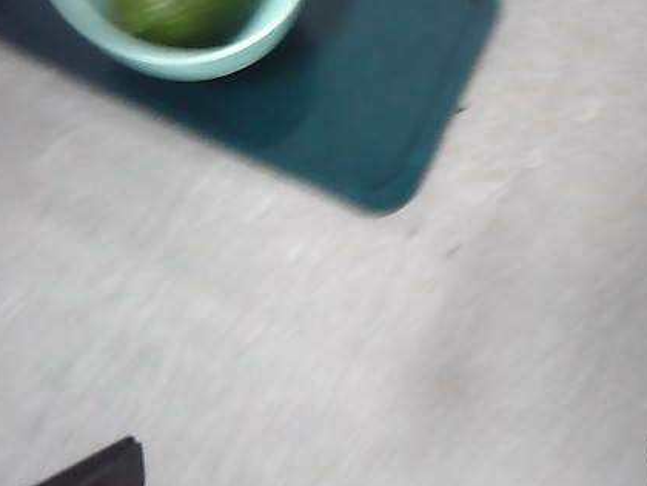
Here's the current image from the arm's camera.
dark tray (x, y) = (x=378, y=76)
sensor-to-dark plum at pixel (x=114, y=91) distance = no dark plum visible
